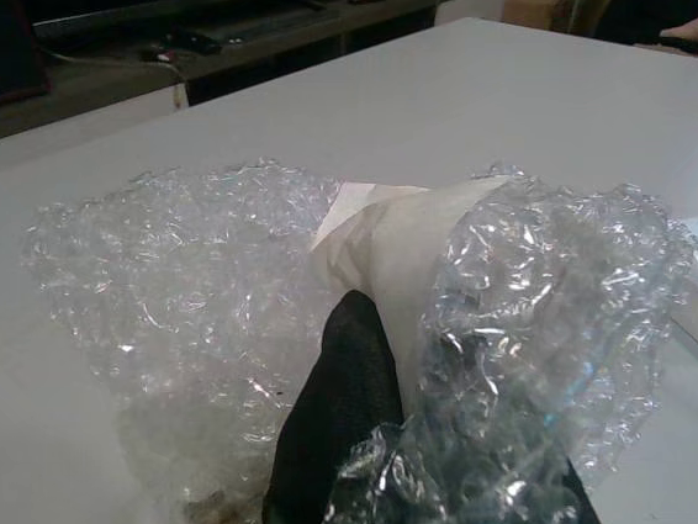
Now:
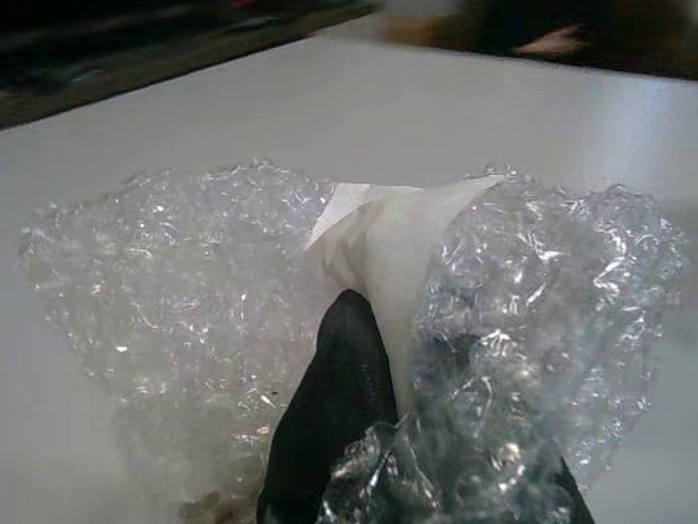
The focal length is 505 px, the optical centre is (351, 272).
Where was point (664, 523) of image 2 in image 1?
out of view
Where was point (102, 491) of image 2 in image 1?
hidden
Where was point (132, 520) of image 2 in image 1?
hidden
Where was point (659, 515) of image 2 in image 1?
out of view
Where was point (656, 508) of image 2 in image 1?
out of view
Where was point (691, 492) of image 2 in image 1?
out of view
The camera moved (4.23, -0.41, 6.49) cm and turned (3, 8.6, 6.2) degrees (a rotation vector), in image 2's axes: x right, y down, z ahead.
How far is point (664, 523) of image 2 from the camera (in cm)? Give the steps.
Same point in image 1: out of view, so can't triangulate
Estimated depth: about 18.3 cm
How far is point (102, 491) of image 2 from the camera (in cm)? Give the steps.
Same point in image 1: hidden, so can't triangulate
Estimated depth: about 18.4 cm
